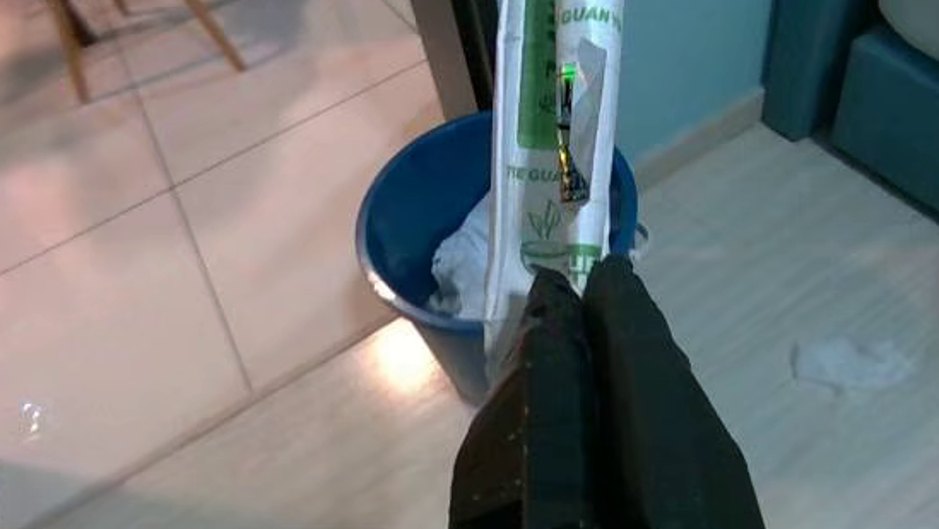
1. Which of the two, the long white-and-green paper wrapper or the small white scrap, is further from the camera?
small white scrap
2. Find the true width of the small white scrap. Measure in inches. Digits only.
2.4
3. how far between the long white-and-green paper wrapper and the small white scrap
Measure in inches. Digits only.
32.9
